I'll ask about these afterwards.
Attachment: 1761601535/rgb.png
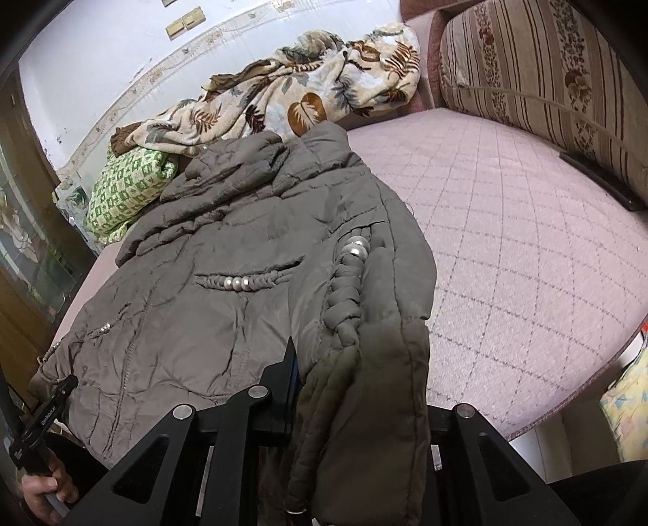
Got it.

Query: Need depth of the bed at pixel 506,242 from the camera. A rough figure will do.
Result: 159 millimeters
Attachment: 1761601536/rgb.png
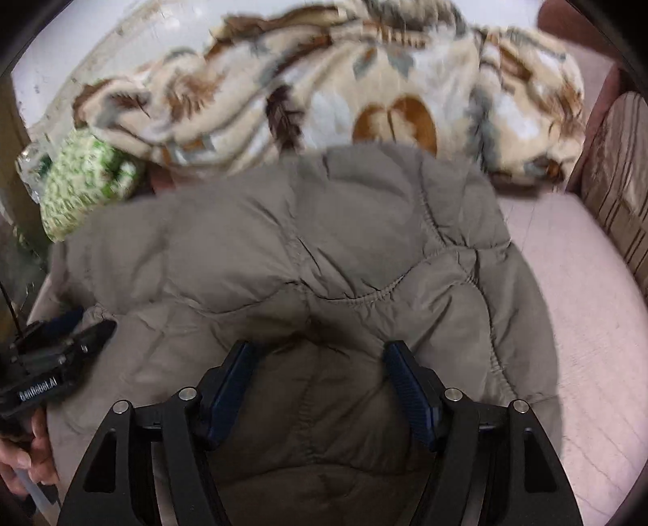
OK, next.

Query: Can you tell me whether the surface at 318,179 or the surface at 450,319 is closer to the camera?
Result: the surface at 450,319
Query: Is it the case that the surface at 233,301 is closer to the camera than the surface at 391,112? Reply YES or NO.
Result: YES
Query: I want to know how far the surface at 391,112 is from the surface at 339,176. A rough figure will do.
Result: 204 millimeters
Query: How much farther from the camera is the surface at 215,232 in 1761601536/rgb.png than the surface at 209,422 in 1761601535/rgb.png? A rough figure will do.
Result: 60 millimeters
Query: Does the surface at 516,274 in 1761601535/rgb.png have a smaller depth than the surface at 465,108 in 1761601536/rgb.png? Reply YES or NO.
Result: YES
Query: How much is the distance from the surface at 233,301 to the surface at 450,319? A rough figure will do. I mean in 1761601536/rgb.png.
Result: 100 millimeters
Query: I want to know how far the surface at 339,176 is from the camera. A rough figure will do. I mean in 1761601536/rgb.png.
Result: 138 millimeters
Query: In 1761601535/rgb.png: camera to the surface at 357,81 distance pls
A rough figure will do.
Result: 511 millimeters
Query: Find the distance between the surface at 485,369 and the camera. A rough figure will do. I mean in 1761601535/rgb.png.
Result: 117 millimeters
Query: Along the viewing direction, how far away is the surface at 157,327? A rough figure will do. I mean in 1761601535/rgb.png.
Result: 193 millimeters
